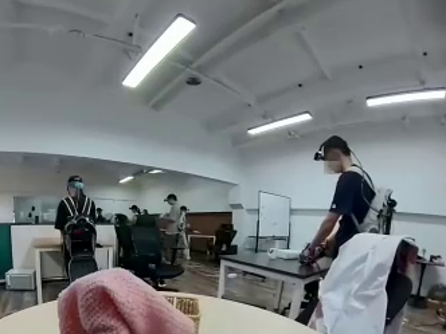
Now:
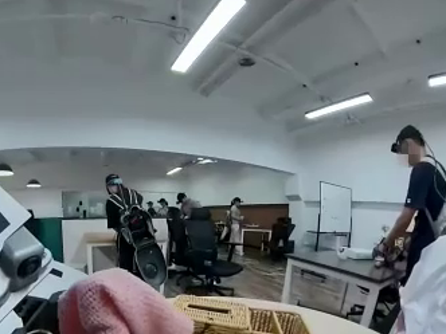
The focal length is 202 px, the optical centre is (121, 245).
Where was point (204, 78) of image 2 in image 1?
[155, 94]
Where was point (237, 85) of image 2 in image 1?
[184, 101]
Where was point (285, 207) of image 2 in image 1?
[228, 214]
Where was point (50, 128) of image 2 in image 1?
[3, 132]
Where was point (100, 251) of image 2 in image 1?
[48, 256]
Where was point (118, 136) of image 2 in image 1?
[70, 144]
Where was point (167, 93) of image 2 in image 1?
[118, 106]
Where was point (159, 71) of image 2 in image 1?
[111, 85]
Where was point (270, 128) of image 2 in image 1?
[216, 142]
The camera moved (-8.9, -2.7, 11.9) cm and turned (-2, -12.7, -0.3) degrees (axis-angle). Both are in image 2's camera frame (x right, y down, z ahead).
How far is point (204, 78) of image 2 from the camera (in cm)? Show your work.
Match in image 1: (155, 94)
Lens distortion: too large to triangulate
Estimated depth ~ 280.4 cm
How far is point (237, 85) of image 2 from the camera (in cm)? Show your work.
Match in image 1: (184, 101)
Lens distortion: too large to triangulate
Estimated depth ~ 280.9 cm
